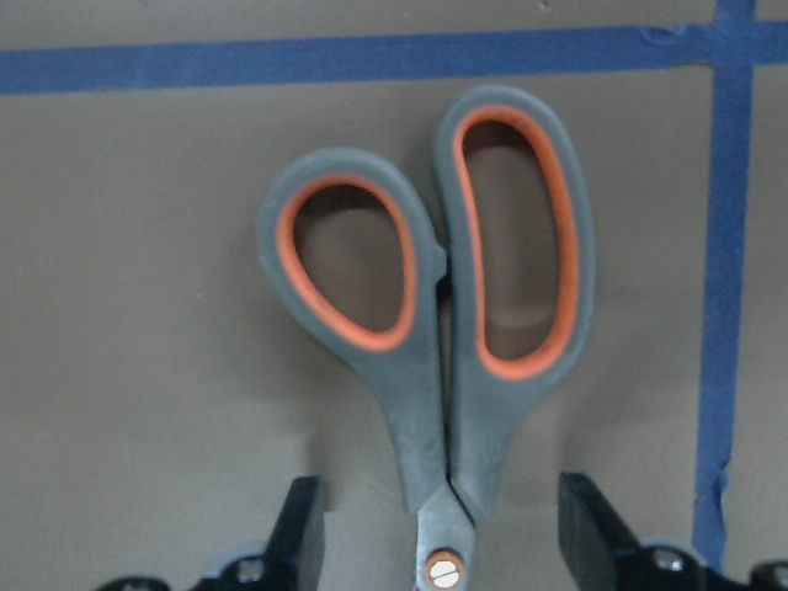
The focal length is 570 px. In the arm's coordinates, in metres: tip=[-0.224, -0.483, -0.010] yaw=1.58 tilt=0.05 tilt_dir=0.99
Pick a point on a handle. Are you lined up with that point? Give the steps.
Handle: at (494, 388)
Where the gripper would land: (439, 503)
Gap right in the picture: about 0.012 m
Gap up in the picture: about 0.038 m
Picture right, in the arm's axes = (cos(yaw), sin(yaw)) = (cos(1.58), sin(1.58)) = (-0.009, 1.000)
Picture up, in the arm's axes = (-sin(yaw), cos(yaw)) = (-1.000, -0.009)
Move = gap right * picture right + gap up * picture up = 0.012 * (-0.009, 1.000) + 0.038 * (-1.000, -0.009) = (-0.038, 0.012) m
New position = tip + move = (-0.224, -0.483) + (-0.038, 0.012) = (-0.262, -0.471) m
Distance to move = sqrt((-0.038)^2 + 0.012^2) = 0.040 m
Lined up (within 0.02 m)? 0.040 >= 0.02, so no
